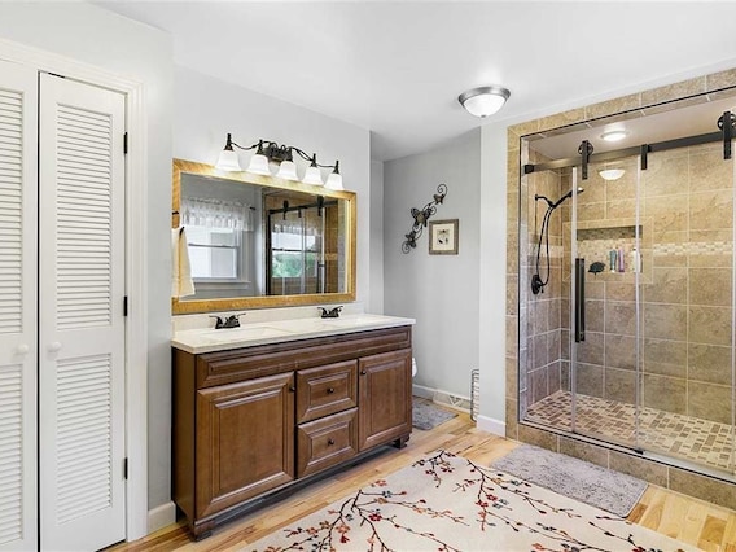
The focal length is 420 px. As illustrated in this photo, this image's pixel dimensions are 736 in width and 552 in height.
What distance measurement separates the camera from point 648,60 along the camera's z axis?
234cm

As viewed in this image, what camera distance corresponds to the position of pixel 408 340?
308cm

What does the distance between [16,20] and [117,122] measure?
49cm

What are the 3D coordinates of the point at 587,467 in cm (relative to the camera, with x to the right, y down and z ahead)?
(145, 126, 280)

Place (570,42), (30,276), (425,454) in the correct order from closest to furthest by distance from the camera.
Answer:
1. (30,276)
2. (570,42)
3. (425,454)

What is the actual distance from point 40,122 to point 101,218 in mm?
444

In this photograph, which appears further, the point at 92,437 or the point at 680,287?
the point at 680,287

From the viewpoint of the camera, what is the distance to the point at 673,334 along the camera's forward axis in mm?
3405

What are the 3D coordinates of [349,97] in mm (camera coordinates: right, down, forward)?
(-130, -1221, 2892)

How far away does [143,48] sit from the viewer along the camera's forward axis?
2.05 meters

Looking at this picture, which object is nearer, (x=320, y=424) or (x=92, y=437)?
(x=92, y=437)

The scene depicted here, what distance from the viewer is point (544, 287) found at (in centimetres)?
362

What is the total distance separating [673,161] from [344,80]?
2.63 metres

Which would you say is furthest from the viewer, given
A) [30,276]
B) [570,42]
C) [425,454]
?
[425,454]

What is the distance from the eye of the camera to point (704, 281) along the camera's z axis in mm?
3281

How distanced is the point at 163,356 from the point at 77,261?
0.60 m

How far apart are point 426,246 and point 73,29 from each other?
10.4 feet

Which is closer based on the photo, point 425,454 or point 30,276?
point 30,276

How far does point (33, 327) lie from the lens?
1.76 meters

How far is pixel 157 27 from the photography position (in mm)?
2068

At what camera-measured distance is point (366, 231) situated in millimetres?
3555

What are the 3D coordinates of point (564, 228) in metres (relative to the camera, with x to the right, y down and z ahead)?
(1.63, -0.39, 3.51)

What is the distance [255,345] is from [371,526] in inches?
42.7
